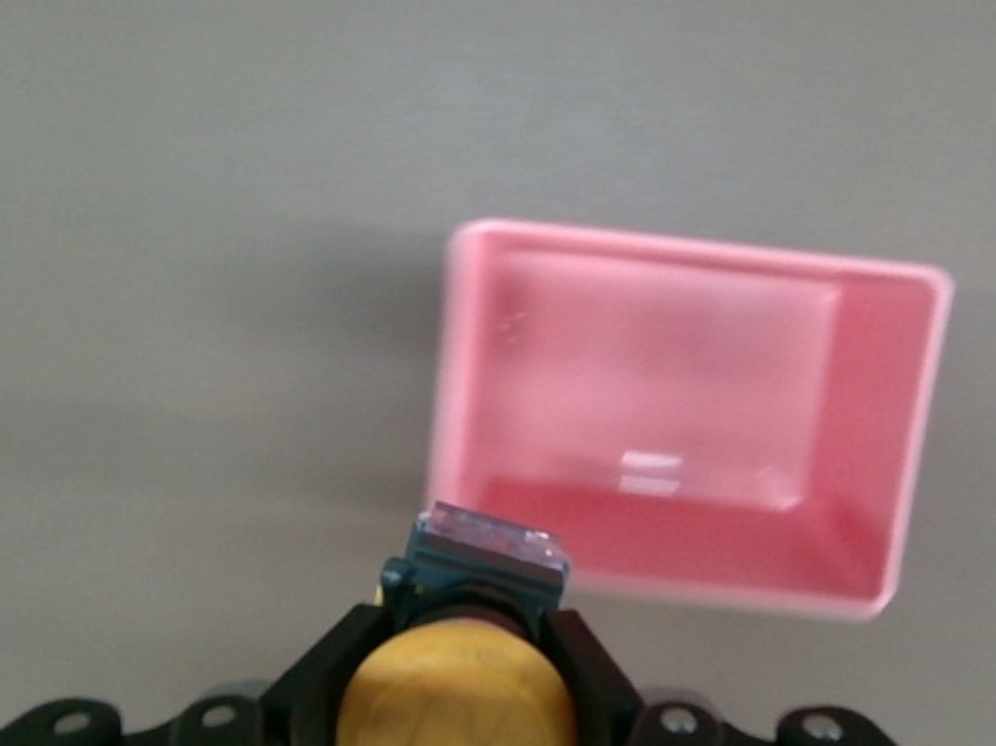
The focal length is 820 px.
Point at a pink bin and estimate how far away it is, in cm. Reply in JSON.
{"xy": [686, 406], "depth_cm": 31.2}
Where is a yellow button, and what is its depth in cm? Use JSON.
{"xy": [457, 723], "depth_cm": 12.6}
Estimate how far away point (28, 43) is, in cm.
29.8
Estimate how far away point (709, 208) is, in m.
0.301
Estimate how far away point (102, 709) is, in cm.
11.0
